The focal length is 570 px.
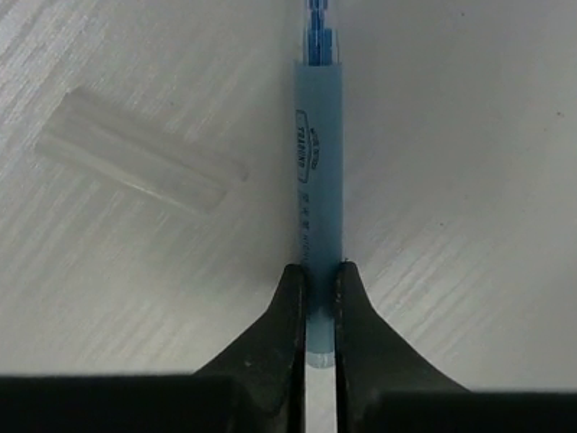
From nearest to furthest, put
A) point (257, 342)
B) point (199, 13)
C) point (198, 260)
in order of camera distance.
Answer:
point (257, 342), point (199, 13), point (198, 260)

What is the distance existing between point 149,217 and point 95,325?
3.3cm

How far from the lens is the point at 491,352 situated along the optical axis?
0.167 meters

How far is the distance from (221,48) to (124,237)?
0.050m

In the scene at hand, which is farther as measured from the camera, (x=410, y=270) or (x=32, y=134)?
(x=410, y=270)

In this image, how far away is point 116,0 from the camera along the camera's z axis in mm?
118

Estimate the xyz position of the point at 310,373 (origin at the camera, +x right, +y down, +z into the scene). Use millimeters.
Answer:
(3, 22, 82)

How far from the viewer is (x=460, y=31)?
129 mm

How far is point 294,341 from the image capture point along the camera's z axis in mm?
96

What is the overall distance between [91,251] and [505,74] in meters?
0.109

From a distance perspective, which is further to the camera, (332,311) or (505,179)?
(505,179)

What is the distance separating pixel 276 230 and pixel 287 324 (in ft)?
0.138

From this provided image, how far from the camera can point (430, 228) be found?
148 millimetres

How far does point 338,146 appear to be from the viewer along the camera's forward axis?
0.131m

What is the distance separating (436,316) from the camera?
0.159m

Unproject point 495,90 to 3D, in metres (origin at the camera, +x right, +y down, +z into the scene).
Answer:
(0.051, -0.031, 0.135)

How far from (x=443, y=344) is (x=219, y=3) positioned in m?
0.110

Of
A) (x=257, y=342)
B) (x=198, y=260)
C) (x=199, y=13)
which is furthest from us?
(x=198, y=260)

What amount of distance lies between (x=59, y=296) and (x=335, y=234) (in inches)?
2.71

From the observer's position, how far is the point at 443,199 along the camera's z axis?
0.145m

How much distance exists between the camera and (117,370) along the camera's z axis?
0.152 m

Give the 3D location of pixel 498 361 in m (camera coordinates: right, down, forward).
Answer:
(0.064, 0.044, 0.169)

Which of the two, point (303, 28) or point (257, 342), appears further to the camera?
point (303, 28)
